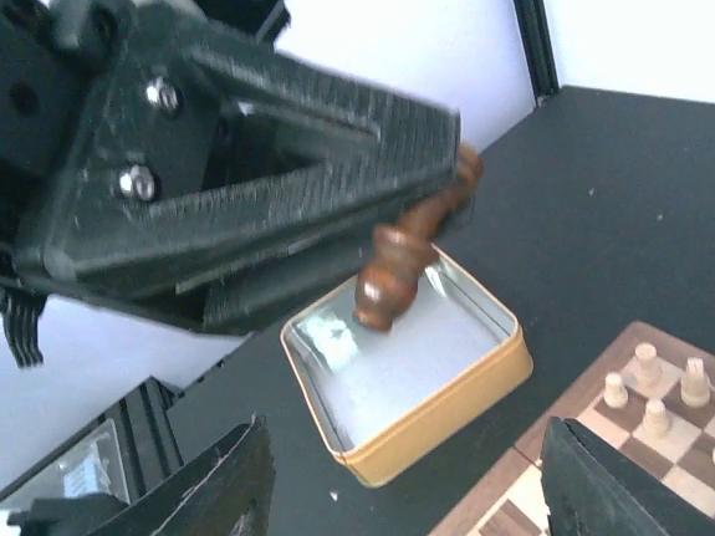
jaw tip to the board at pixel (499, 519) distance (cm) = 26.6
